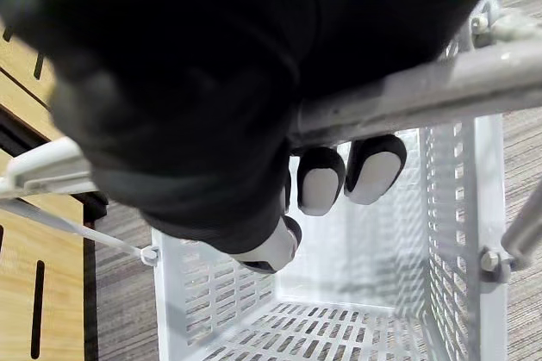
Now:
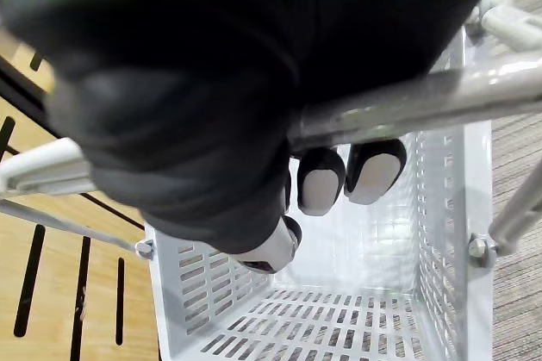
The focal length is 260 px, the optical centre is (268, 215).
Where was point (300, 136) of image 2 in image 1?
on the gripper
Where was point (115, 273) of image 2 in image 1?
[32, 278]
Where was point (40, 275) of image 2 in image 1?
out of view
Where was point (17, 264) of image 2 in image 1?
out of view
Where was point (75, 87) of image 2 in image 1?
on the gripper
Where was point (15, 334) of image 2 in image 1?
out of view
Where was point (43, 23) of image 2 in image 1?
on the gripper
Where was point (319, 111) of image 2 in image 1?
on the gripper
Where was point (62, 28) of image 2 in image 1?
on the gripper
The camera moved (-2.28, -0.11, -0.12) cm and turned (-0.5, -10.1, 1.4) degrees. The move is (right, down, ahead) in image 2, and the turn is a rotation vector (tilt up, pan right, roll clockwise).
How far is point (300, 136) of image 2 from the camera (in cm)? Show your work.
Same point in image 1: it moves with the camera, so can't triangulate
Estimated depth ~ 6.9 cm
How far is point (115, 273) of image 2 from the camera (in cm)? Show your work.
Same point in image 1: (32, 278)
Lens distortion: small
Without the rotation = (32, 278) rotated by (0.5, 10.1, -1.4) degrees = (106, 272)
Shift in x = 106 - 115 = -9 px, too small to triangulate
Estimated depth ~ 60.5 cm
